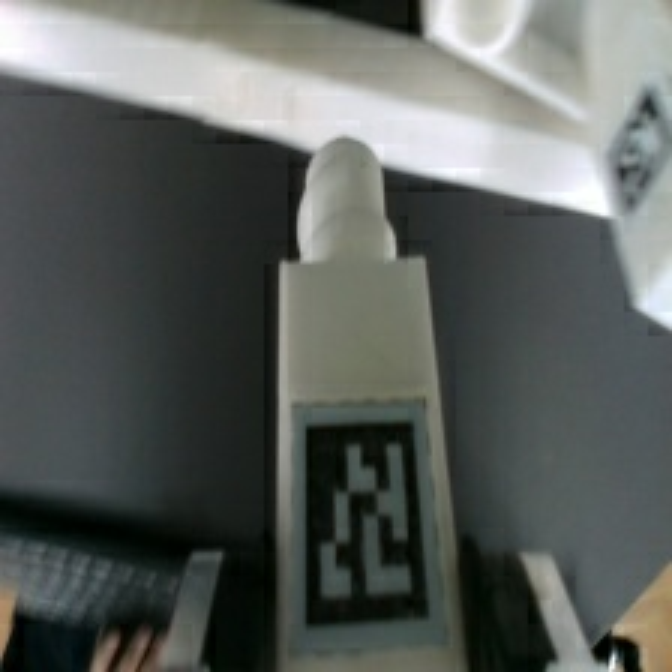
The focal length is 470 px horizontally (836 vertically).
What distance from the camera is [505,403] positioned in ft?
1.088

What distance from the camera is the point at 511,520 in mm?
398

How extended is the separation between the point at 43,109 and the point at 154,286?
0.266 feet

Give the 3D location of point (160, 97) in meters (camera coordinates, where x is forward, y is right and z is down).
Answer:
(0.202, -0.077, -0.056)

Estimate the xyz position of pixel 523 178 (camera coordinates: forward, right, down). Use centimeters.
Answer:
(21.6, 8.3, -3.9)

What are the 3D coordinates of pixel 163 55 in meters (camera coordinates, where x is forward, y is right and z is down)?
(0.195, -0.072, -0.063)

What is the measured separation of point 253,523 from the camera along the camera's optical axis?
1.378 feet

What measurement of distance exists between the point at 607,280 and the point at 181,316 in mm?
262

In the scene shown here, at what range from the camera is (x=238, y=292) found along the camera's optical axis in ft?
0.974

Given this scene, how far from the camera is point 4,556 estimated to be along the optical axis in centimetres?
40.1

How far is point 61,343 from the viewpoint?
326 millimetres

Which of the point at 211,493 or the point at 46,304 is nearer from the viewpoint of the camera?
the point at 46,304

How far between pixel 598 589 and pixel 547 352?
214 millimetres

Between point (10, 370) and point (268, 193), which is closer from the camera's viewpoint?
point (268, 193)

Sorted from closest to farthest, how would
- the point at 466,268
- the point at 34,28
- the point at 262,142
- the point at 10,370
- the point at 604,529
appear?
the point at 34,28, the point at 262,142, the point at 466,268, the point at 10,370, the point at 604,529

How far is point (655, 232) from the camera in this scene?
0.539 ft

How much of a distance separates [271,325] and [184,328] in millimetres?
58

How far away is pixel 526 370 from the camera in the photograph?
31.7cm

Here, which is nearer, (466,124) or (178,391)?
(466,124)

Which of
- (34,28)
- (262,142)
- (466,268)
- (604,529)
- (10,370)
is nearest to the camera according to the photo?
(34,28)

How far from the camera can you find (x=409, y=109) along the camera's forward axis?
20.3 cm

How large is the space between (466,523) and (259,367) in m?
0.196

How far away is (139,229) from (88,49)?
0.300 feet
